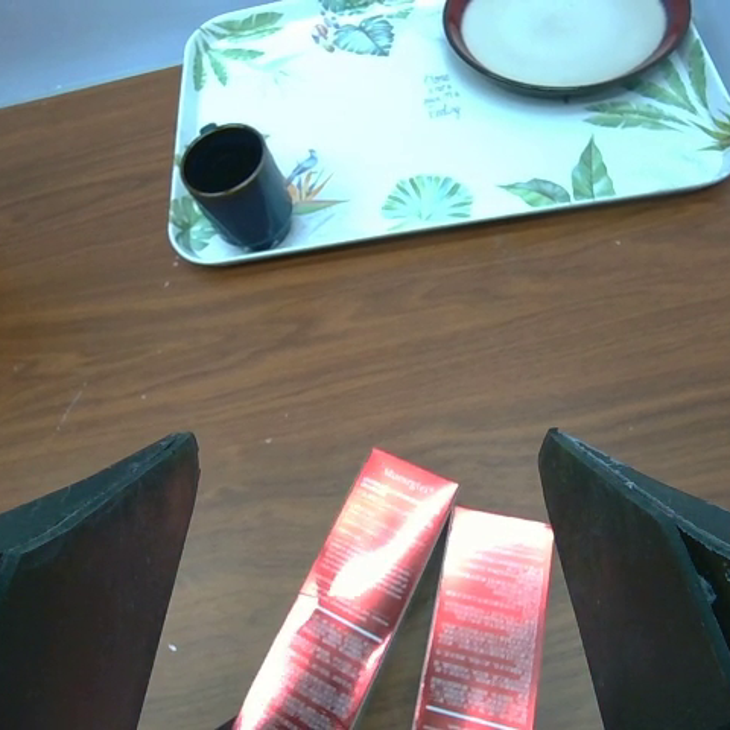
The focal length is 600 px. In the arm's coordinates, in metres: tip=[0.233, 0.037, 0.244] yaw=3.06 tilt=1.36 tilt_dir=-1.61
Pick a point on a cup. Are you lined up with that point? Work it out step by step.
Cup: pixel (244, 190)
Where the gripper would land, going straight down: (434, 583)
Offset right in the image ≈ -0.111 m
Offset up in the image ≈ 0.241 m
Image right, in the arm's axes = (cos(yaw), sin(yaw)) = (cos(3.06), sin(3.06)) = (-0.997, 0.082)
Image up, in the arm's axes = (-sin(yaw), cos(yaw)) = (-0.082, -0.997)
Move = offset right · image right + offset up · image up = -0.111 · (-0.997, 0.082) + 0.241 · (-0.082, -0.997) = (0.091, -0.249) m
Goal = tip + move = (0.233, 0.037) + (0.091, -0.249) = (0.324, -0.212) m
Distance to move = √(0.091² + (-0.249)²) = 0.265 m
Lined up (within 0.02 m)? 0.265 ≥ 0.02, so no
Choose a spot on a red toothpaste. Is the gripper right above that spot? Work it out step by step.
Red toothpaste: pixel (315, 677)
Where the gripper would land, going straight down: (434, 583)
Offset right in the image ≈ -0.059 m
Offset up in the image ≈ -0.051 m
Image right, in the arm's axes = (cos(yaw), sin(yaw)) = (cos(3.06), sin(3.06)) = (-0.997, 0.082)
Image up, in the arm's axes = (-sin(yaw), cos(yaw)) = (-0.082, -0.997)
Move = offset right · image right + offset up · image up = -0.059 · (-0.997, 0.082) + (-0.051) · (-0.082, -0.997) = (0.063, 0.046) m
Goal = tip + move = (0.233, 0.037) + (0.063, 0.046) = (0.296, 0.083) m
Distance to move = √(0.063² + 0.046²) = 0.078 m
Lined up (within 0.02 m)? 0.078 ≥ 0.02, so no
